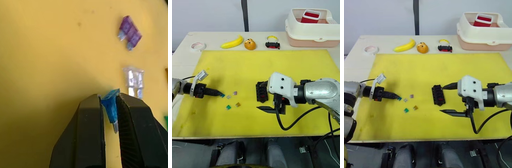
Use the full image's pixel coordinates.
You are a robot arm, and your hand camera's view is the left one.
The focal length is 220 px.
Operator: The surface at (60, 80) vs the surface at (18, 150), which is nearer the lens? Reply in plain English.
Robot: The surface at (18, 150) is nearer.
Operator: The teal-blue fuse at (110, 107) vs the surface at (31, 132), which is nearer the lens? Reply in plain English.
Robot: The surface at (31, 132) is nearer.
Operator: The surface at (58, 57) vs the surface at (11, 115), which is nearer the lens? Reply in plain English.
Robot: The surface at (11, 115) is nearer.
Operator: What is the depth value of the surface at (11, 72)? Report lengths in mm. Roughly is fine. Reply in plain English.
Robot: Roughly 80 millimeters from the viewpoint.
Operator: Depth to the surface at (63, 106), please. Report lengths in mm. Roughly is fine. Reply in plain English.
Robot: About 92 millimeters.
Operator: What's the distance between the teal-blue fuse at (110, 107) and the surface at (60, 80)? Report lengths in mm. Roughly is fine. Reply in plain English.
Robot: Somewhere around 27 millimeters.
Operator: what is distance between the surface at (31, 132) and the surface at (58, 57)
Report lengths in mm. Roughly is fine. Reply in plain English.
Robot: ~36 millimeters
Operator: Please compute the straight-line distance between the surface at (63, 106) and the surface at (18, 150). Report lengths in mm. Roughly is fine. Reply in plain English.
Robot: approx 26 millimeters
